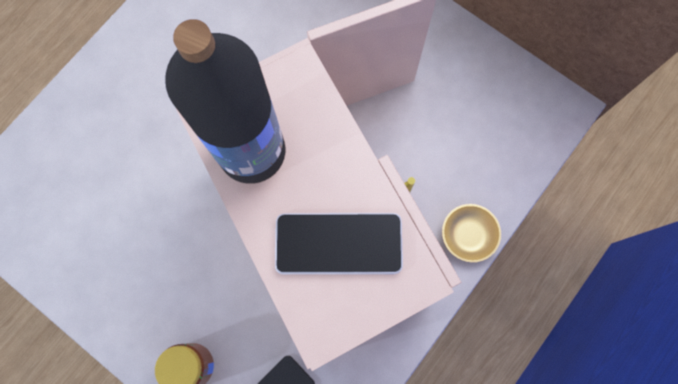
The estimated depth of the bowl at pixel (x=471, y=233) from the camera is 41.5 inches.
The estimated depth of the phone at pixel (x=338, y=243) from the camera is 29.5 inches.
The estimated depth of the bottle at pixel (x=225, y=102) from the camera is 21.1 inches.
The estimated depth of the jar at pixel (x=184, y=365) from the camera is 36.3 inches.
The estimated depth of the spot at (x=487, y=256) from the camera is 40.4 inches.
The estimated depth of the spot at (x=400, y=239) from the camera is 29.5 inches.
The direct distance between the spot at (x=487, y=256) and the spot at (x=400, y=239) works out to 13.0 inches.
